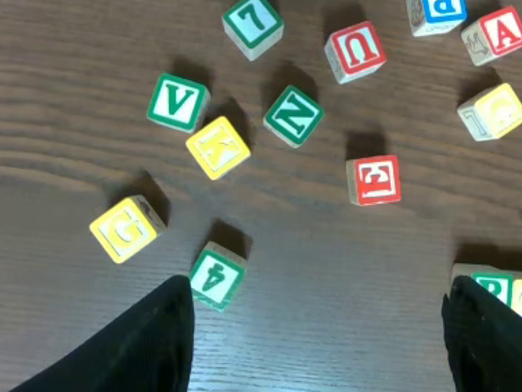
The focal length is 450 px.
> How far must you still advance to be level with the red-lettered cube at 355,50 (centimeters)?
22.5 centimeters ahead.
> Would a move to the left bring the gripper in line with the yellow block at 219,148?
yes
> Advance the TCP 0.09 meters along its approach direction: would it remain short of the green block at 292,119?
yes
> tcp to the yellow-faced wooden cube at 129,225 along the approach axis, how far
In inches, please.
6.0 inches forward.
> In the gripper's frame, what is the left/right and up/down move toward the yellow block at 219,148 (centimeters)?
You'd move 6.1 centimeters left and 5.6 centimeters down.
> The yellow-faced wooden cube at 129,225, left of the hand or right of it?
Looks like left.
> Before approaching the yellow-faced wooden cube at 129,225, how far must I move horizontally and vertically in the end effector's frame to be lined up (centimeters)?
It's 11.4 centimeters left and 9.3 centimeters down.
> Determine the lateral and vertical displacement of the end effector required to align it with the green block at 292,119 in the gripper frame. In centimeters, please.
The gripper should go 1.5 centimeters left and 4.2 centimeters down.
